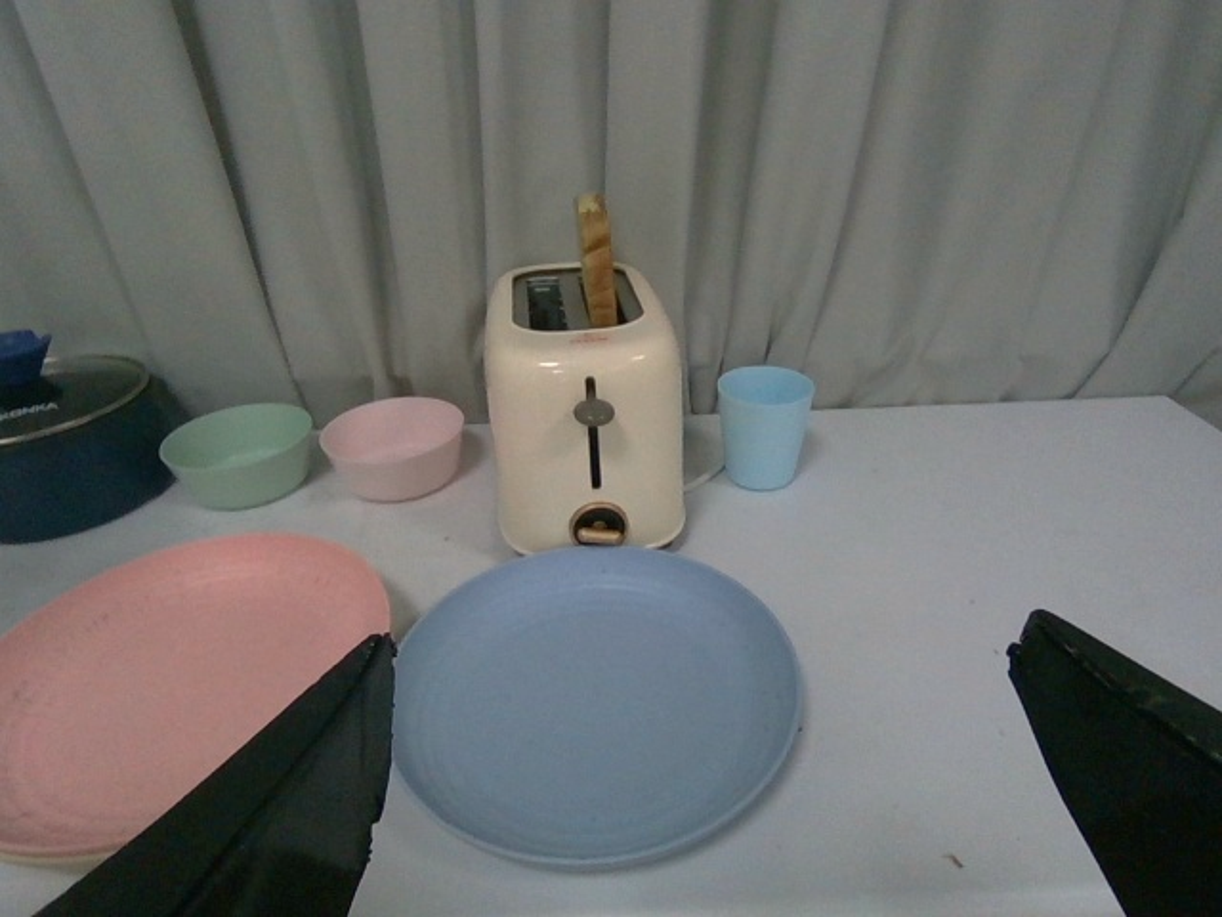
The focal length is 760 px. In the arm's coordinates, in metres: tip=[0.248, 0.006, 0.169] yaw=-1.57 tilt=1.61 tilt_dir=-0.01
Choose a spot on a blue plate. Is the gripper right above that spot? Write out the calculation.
Blue plate: pixel (600, 698)
Going straight down, the gripper lands: below the picture
Offset right in the picture ≈ -0.022 m
Offset up in the picture ≈ 0.243 m
Picture right, in the arm's axes = (cos(yaw), sin(yaw)) = (cos(-1.57), sin(-1.57)) = (0.001, -1.000)
Picture up, in the arm's axes = (-sin(yaw), cos(yaw)) = (1.000, 0.001)
Move = offset right · picture right + offset up · picture up = -0.022 · (0.001, -1.000) + 0.243 · (1.000, 0.001) = (0.243, 0.022) m
Target = tip + move = (0.248, 0.006) + (0.243, 0.022) = (0.491, 0.028) m
Distance to move = √(0.243² + 0.022²) = 0.244 m
Lined up (within 0.02 m)? 0.244 ≥ 0.02, so no
